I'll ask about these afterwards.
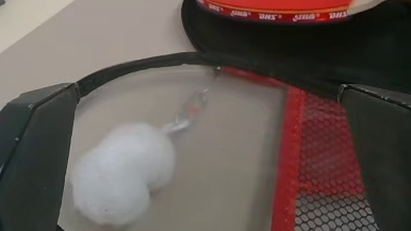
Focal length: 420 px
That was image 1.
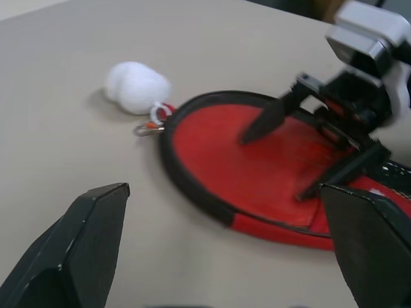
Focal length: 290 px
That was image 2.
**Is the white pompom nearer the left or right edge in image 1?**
left

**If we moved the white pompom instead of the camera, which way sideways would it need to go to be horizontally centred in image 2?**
right

